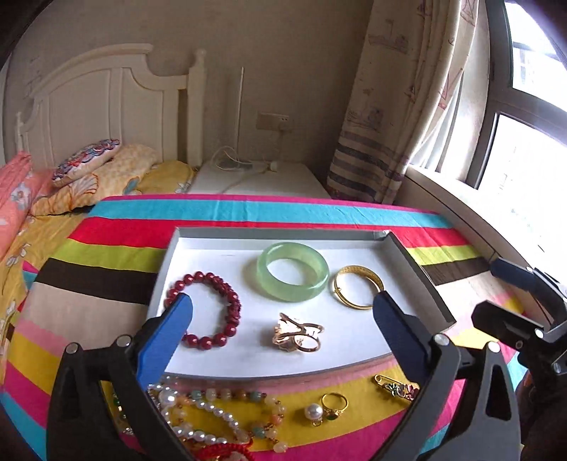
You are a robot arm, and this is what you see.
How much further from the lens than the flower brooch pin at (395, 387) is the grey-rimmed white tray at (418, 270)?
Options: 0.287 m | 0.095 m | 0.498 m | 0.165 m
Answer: 0.095 m
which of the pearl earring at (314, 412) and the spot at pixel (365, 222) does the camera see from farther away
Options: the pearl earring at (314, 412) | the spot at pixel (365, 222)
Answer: the spot at pixel (365, 222)
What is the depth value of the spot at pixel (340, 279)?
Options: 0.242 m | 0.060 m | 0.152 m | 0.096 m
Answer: 0.242 m
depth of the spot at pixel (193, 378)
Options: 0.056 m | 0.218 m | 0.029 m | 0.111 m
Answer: 0.111 m
